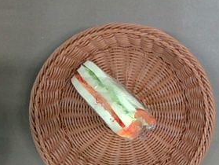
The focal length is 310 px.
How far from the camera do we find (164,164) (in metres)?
0.518

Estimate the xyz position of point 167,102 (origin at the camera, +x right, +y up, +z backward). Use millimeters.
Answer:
(100, -34, -514)

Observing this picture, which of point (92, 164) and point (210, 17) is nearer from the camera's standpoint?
point (210, 17)

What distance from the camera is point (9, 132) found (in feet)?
1.833

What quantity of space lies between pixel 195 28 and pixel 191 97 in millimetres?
116

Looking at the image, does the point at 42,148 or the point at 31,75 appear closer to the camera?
the point at 42,148

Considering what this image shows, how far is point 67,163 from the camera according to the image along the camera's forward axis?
0.520 meters

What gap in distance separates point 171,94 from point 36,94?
8.65 inches

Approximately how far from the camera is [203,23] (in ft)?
1.655

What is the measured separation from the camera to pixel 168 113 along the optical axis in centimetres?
51.7

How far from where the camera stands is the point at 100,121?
52.7 cm

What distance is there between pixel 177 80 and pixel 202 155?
0.425ft

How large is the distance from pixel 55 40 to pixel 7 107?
0.146 metres

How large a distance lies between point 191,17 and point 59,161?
32.7 cm

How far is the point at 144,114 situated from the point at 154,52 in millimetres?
116

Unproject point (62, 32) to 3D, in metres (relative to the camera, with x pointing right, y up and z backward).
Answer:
(-0.079, 0.085, -0.526)

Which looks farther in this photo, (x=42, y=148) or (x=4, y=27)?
(x=4, y=27)

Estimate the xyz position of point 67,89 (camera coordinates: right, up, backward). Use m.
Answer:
(-0.071, -0.011, -0.526)

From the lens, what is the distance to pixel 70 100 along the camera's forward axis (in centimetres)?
52.9

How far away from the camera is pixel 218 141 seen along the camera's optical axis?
531 mm

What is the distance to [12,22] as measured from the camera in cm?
53.1
